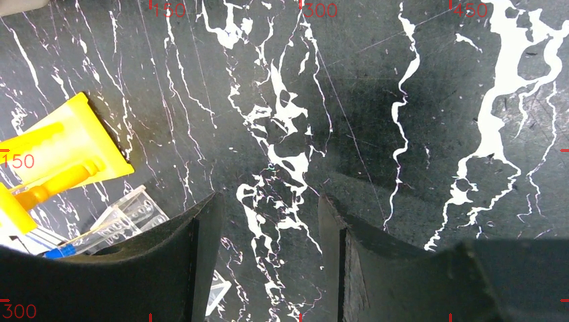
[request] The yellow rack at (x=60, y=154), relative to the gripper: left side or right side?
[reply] Hmm, left.
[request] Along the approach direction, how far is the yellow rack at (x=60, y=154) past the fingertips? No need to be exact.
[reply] 11 centimetres in the pointing direction.
